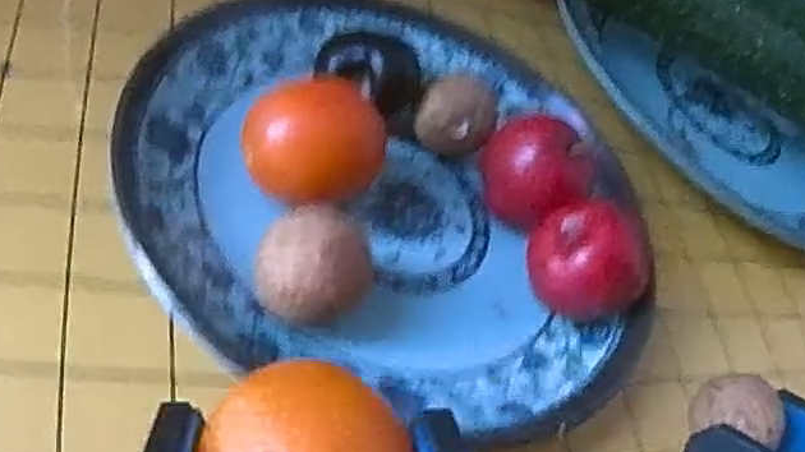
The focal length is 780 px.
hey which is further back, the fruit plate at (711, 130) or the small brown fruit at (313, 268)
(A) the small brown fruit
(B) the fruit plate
(B) the fruit plate
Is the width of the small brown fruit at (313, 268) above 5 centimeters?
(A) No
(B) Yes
(A) No
